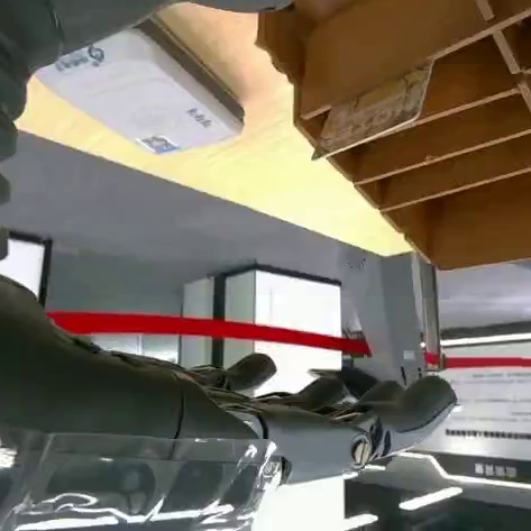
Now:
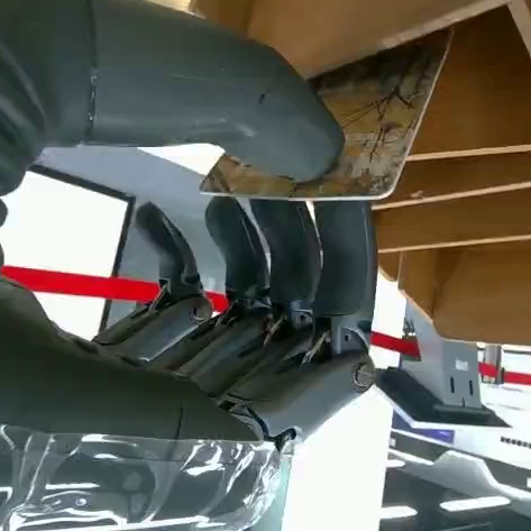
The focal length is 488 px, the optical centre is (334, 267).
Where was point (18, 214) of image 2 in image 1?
out of view
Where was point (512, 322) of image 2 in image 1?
[489, 248]
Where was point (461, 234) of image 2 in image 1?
[457, 183]
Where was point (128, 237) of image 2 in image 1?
[51, 281]
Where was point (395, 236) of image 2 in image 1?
[406, 194]
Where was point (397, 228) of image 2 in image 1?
[407, 188]
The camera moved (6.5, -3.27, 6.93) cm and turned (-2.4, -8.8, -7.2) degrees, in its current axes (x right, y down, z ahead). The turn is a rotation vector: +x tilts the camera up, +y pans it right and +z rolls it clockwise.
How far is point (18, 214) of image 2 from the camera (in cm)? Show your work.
Same point in image 1: out of view, so can't triangulate
Depth by eye ≈ 262.8 cm
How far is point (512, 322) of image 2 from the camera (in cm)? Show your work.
Same point in image 1: (489, 248)
Lens distortion: small
Corrected for the turn = (489, 248) rotated by (2.4, 8.8, 7.2) degrees = (579, 251)
Disparity in y = 251 − 322 = -71 px
Pixels from centre = 251 − 267 = -16 px
Depth = (focal length × move down − pixels from centre × move ahead) / disparity = (488 × (-3.27) − (-16) × 6.93) / (-71) = (-1595.76 − (-110.88)) / (-71) = -1484.88 / (-71) = 20.9 cm
